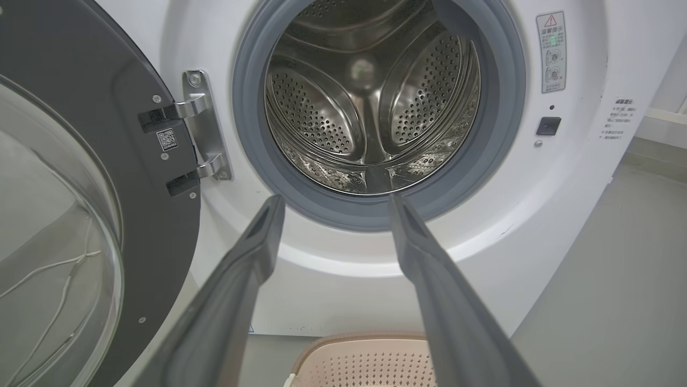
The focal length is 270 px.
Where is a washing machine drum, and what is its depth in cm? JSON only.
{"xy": [380, 114], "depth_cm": 71.1}
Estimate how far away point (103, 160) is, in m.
0.232
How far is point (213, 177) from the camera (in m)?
0.368
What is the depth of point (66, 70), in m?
0.196
